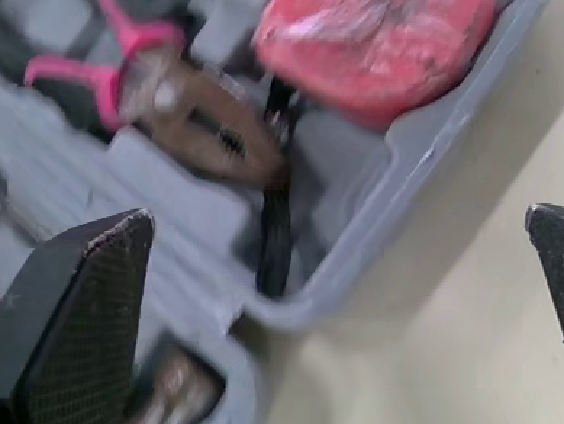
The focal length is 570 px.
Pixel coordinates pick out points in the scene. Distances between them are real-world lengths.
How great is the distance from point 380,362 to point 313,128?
0.203 feet

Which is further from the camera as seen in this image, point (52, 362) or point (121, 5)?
point (121, 5)

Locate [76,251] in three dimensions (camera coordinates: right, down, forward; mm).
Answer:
(-27, 5, 75)

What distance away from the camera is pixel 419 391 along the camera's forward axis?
13.2 cm

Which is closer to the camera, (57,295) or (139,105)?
(57,295)

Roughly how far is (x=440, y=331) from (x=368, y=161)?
0.044m

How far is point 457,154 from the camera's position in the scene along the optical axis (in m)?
0.139

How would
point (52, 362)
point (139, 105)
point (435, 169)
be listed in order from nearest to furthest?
point (52, 362), point (435, 169), point (139, 105)

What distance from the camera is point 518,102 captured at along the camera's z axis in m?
0.135

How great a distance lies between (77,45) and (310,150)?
97 millimetres

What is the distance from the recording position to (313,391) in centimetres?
14.3

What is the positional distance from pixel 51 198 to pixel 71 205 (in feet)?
0.037

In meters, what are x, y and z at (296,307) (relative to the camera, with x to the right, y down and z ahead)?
(0.004, 0.022, 0.134)

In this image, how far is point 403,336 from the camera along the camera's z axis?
5.33 inches

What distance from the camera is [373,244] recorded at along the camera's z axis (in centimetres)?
13.2

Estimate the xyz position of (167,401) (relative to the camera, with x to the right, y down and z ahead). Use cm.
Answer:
(-2.9, 4.8, 14.6)

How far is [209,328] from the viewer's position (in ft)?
0.486

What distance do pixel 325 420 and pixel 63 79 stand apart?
132 mm

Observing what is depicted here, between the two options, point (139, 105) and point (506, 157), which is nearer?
point (506, 157)

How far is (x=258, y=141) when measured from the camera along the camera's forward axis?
6.06 inches

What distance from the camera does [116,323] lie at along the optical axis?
0.082 metres

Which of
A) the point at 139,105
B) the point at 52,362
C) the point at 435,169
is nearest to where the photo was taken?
the point at 52,362

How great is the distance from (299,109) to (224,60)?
29 mm
